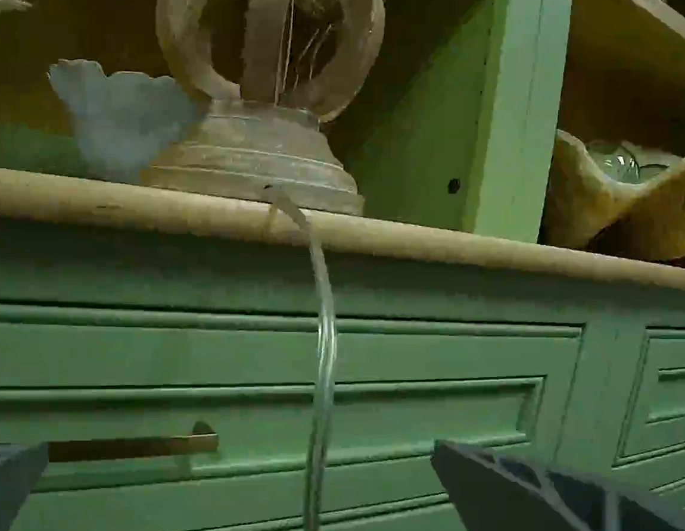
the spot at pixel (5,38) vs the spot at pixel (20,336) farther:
The spot at pixel (5,38).
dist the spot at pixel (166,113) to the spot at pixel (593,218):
63.6 centimeters.
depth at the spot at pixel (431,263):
37.6 centimeters.
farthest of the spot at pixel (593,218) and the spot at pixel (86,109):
The spot at pixel (593,218).
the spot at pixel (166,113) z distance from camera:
44.2 centimeters.
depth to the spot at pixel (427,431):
41.1 centimeters.
